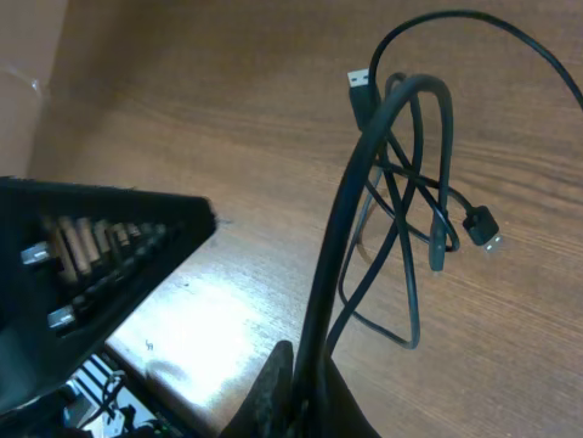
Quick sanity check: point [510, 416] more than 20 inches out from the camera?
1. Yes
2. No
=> 2.
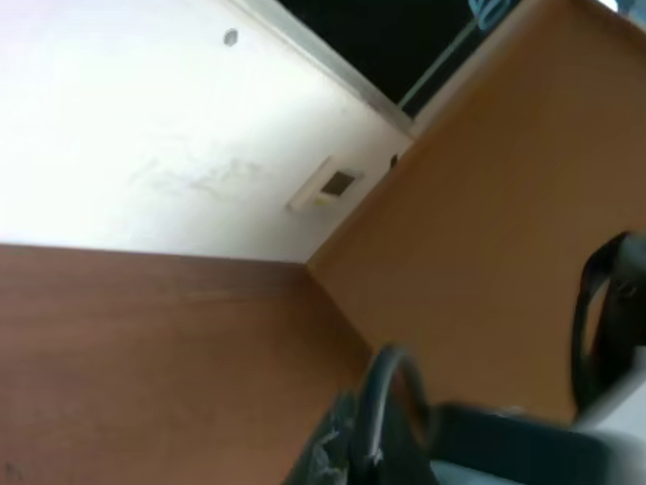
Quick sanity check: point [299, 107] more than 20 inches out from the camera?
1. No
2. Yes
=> 2.
